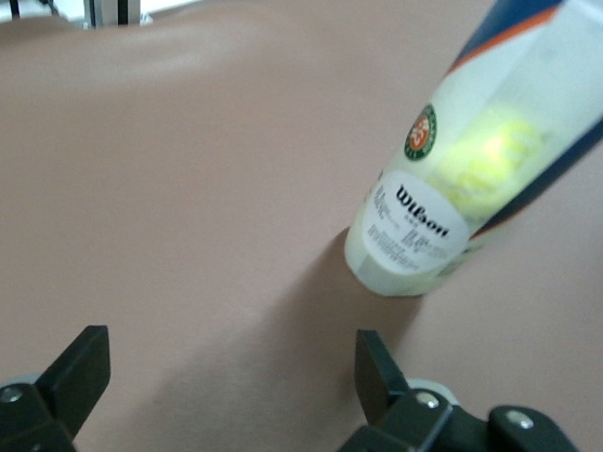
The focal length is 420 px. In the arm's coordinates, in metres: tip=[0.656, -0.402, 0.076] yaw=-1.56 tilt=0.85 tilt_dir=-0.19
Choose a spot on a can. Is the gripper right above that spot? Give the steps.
Can: at (472, 182)
Spot straight below the gripper: (211, 411)
Error right in the picture ≈ 0.107 m
Error up in the picture ≈ 0.074 m
Picture right, in the arm's axes = (cos(yaw), sin(yaw)) = (cos(-1.56), sin(-1.56)) = (0.011, -1.000)
Picture up, in the arm's axes = (-sin(yaw), cos(yaw)) = (1.000, 0.011)
Move = error right × picture right + error up × picture up = 0.107 × (0.011, -1.000) + 0.074 × (1.000, 0.011) = (0.075, -0.106) m
New position = tip + move = (0.656, -0.402) + (0.075, -0.106) = (0.731, -0.508) m
Distance to move = √(0.075² + (-0.106)²) = 0.130 m
Lined up (within 0.02 m)? 0.130 ≥ 0.02, so no
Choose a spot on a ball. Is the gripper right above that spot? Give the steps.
Ball: at (490, 154)
Spot straight below the gripper: (211, 411)
Error right in the picture ≈ 0.106 m
Error up in the picture ≈ 0.075 m
Picture right, in the arm's axes = (cos(yaw), sin(yaw)) = (cos(-1.56), sin(-1.56)) = (0.011, -1.000)
Picture up, in the arm's axes = (-sin(yaw), cos(yaw)) = (1.000, 0.011)
Move = error right × picture right + error up × picture up = 0.106 × (0.011, -1.000) + 0.075 × (1.000, 0.011) = (0.076, -0.105) m
New position = tip + move = (0.656, -0.402) + (0.076, -0.105) = (0.732, -0.507) m
Distance to move = √(0.076² + (-0.105)²) = 0.130 m
Lined up (within 0.02 m)? 0.130 ≥ 0.02, so no
